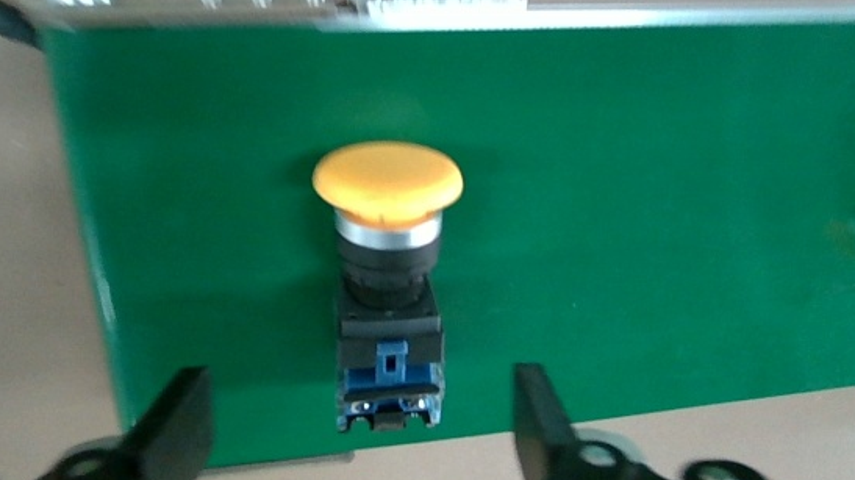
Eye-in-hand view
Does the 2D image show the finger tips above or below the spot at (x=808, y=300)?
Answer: below
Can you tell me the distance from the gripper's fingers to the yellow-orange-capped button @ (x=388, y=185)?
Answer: 2.2 inches
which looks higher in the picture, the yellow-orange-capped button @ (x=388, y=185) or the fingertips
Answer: the yellow-orange-capped button @ (x=388, y=185)
